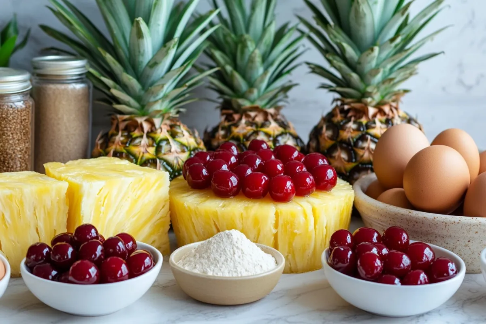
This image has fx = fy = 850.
What depth does the camera see the white ceramic bowl @ (x=395, y=293) at? Roughly is fine. The depth is 21 inches.
is the brown egg @ (x=436, y=180) closer than 10 inches to the camera
Return a boolean. false
Say the depth of the beige bowl @ (x=226, y=284). Roughly is fine. Somewhere near 22 inches.
Determine whether the glass jar @ (x=61, y=109) is positioned farther from the camera than the pineapple chunk @ (x=264, y=220). Return a boolean. true
Distance of point (x=9, y=115) from the lens? Roughly is fine. Roughly 27 inches from the viewpoint.
How far is point (x=121, y=244) from me, looking through this camera? Roughly is fine. 22 inches from the camera.
